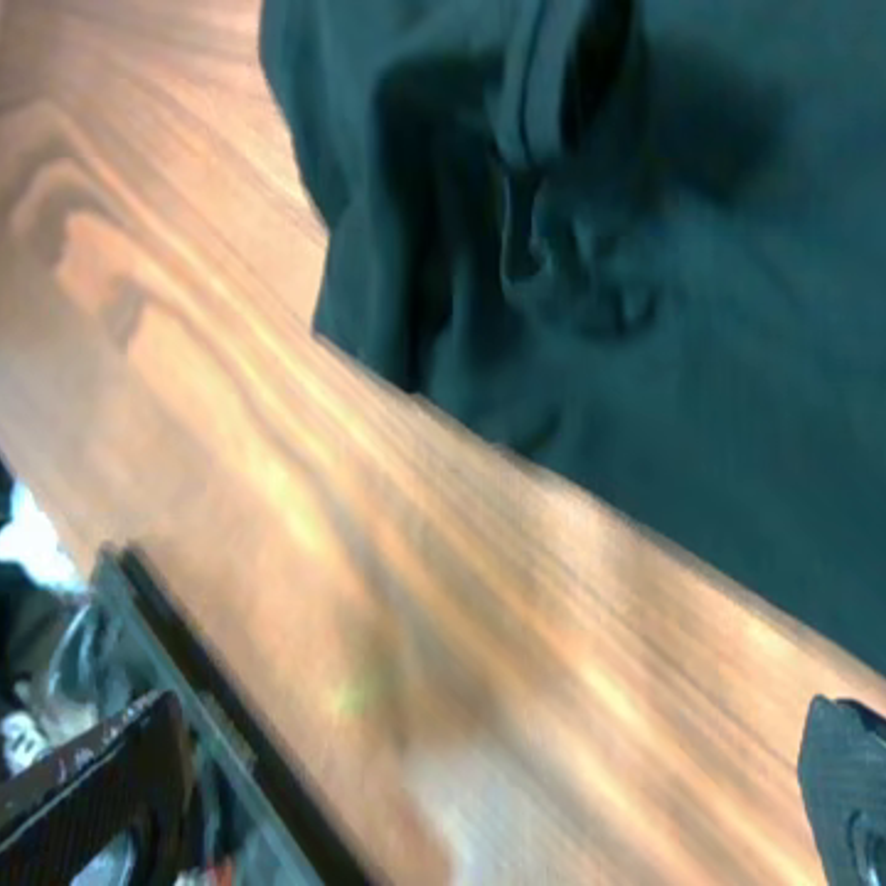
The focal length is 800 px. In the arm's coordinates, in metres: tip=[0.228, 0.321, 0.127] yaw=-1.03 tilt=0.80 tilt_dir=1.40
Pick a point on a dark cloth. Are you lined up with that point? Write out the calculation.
Dark cloth: pixel (842, 267)
Spot straight below the gripper: (839, 606)
Error right in the picture: about 0.002 m
Error up in the picture: about 0.085 m
Picture right, in the arm's axes = (cos(yaw), sin(yaw)) = (cos(-1.03), sin(-1.03)) = (0.515, -0.857)
Picture up, in the arm's axes = (-sin(yaw), cos(yaw)) = (0.857, 0.515)
Move = error right * picture right + error up * picture up = 0.002 * (0.515, -0.857) + 0.085 * (0.857, 0.515) = (0.074, 0.042) m
Goal = tip + move = (0.228, 0.321) + (0.074, 0.042) = (0.302, 0.363) m
Distance to move = sqrt(0.074^2 + 0.042^2) = 0.085 m
Lined up (within 0.02 m)? 0.085 >= 0.02, so no
